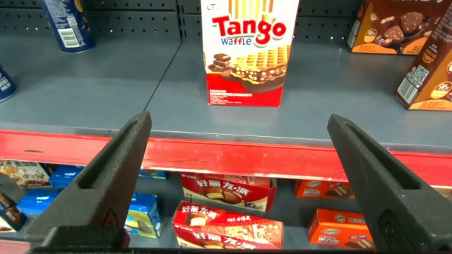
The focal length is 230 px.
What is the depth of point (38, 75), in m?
0.376
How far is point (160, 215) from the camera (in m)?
0.538
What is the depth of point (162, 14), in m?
0.441
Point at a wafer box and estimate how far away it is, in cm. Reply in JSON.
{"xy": [246, 49], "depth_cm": 25.1}
